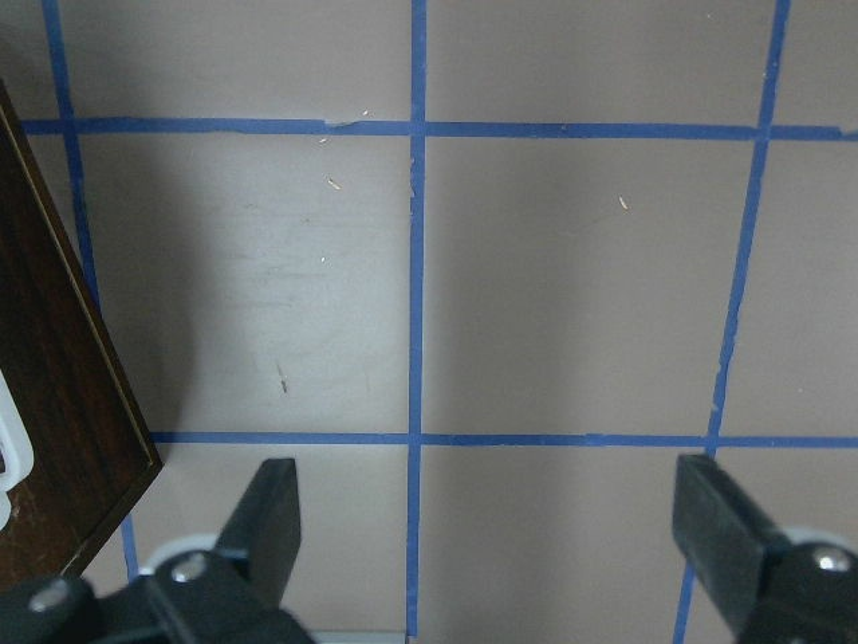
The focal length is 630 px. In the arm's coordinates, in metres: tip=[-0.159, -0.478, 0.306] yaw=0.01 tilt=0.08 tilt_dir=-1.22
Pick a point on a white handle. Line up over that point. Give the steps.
White handle: pixel (16, 448)
Where the gripper would land: (453, 254)
Offset right in the picture ≈ -0.220 m
Offset up in the picture ≈ -0.060 m
Picture right, in the arm's axes = (cos(yaw), sin(yaw)) = (cos(0.01), sin(0.01)) = (1.000, 0.010)
Picture up, in the arm's axes = (-sin(yaw), cos(yaw)) = (-0.010, 1.000)
Move = offset right × picture right + offset up × picture up = -0.220 × (1.000, 0.010) + (-0.060) × (-0.010, 1.000) = (-0.219, -0.062) m
Goal = tip + move = (-0.159, -0.478) + (-0.219, -0.062) = (-0.378, -0.540) m
Distance to move = √((-0.219)² + (-0.062)²) = 0.228 m
Lined up already (within 0.02 m)? 0.228 ≥ 0.02, so no
